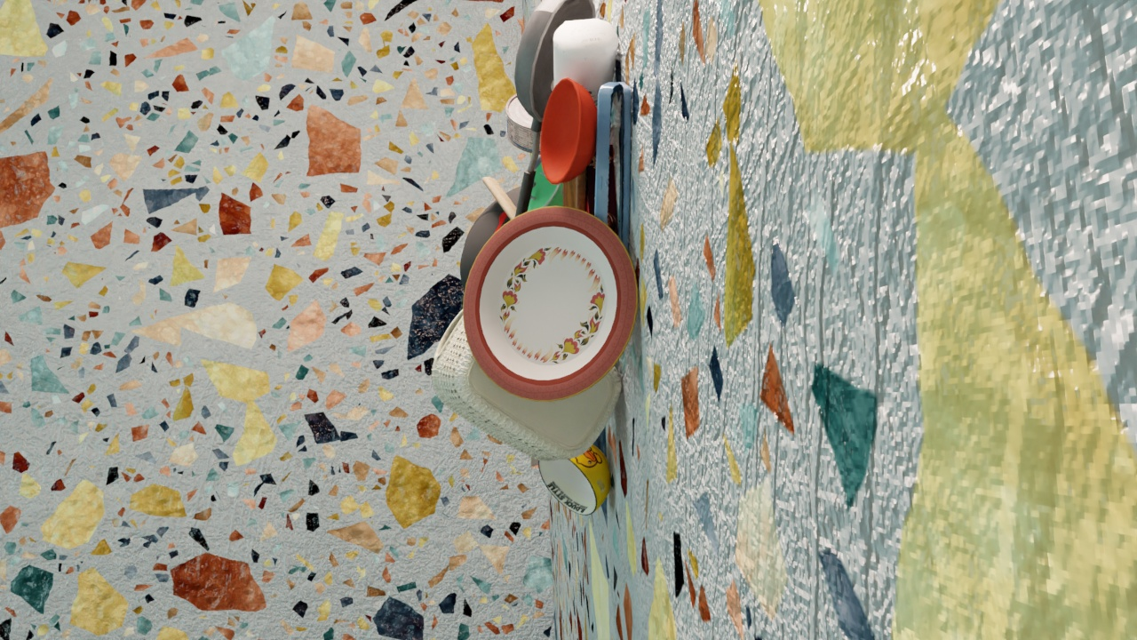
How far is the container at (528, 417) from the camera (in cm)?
108.2
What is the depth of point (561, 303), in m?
0.948
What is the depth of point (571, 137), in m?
0.936
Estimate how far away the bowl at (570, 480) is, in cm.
122.7
